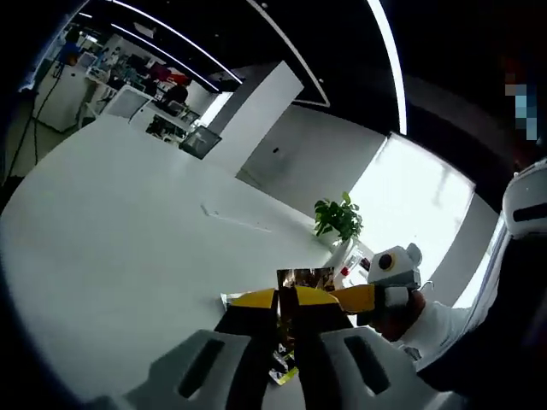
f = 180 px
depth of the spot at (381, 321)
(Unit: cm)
13.6 cm.
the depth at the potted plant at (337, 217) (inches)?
42.7 in.
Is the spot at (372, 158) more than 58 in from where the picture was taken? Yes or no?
Yes.
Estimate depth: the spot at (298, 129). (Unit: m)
3.414 m.
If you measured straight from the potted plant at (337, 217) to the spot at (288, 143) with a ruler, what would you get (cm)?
267.9 cm.
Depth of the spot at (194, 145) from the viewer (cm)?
196.0 cm.
